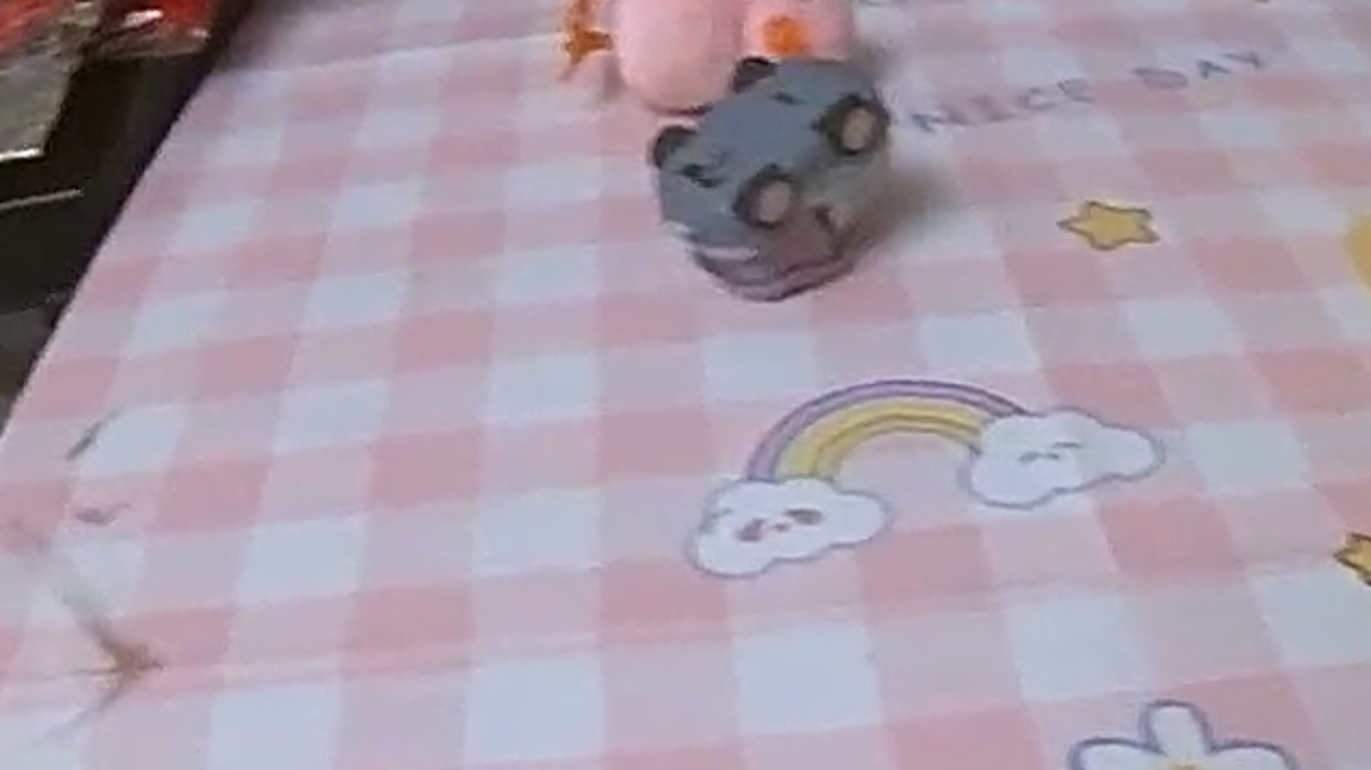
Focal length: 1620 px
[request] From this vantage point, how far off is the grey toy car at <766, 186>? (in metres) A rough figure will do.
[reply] Around 0.38 m
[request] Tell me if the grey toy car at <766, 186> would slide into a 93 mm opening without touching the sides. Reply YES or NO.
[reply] YES
